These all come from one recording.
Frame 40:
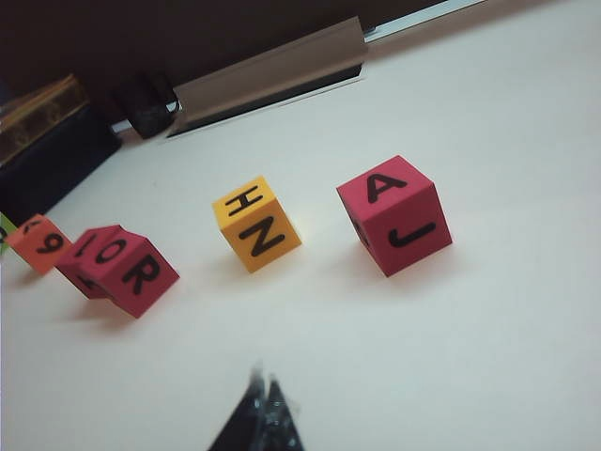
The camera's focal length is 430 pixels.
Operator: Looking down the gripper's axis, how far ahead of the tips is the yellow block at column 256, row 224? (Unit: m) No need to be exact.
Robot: 0.22 metres.
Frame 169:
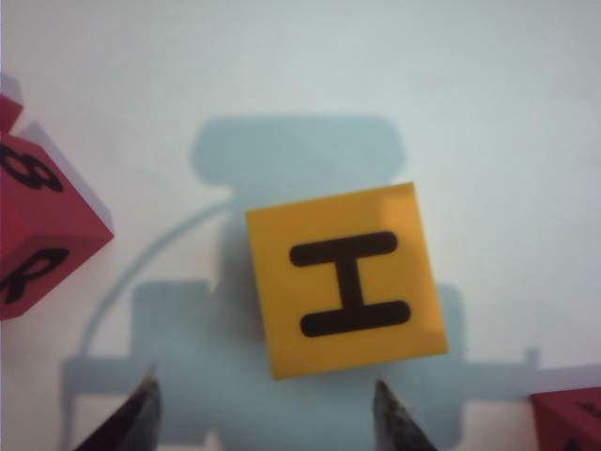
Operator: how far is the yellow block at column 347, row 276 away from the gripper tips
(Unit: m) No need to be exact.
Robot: Looks like 0.04 metres.
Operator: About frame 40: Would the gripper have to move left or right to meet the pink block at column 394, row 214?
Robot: It's right for the pink block at column 394, row 214.
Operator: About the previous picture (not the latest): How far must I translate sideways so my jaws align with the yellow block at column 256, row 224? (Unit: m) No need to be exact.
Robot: Roughly 0.03 metres to the left for the yellow block at column 256, row 224.
